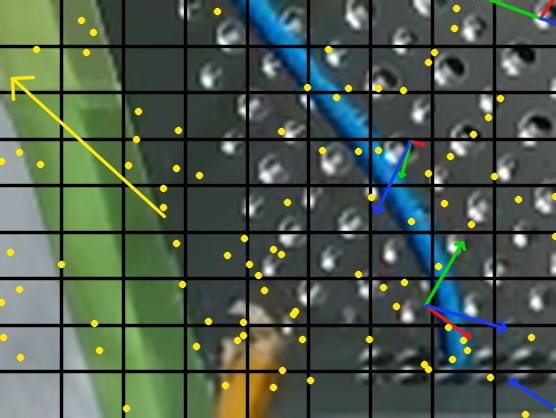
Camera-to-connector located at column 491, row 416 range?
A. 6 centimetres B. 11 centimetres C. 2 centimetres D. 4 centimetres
B. 11 centimetres
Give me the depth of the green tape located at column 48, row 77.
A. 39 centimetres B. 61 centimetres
A. 39 centimetres
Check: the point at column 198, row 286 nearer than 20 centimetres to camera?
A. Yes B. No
B. No
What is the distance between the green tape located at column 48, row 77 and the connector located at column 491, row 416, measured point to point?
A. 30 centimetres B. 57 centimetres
A. 30 centimetres
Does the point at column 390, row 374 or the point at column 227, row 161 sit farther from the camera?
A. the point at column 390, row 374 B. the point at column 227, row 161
B. the point at column 227, row 161
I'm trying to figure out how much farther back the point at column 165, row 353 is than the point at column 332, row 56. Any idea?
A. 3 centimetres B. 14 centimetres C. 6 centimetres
C. 6 centimetres
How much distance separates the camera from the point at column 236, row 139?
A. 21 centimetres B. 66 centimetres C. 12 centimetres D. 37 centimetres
D. 37 centimetres
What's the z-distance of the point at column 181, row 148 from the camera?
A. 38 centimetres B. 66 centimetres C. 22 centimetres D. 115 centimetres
A. 38 centimetres
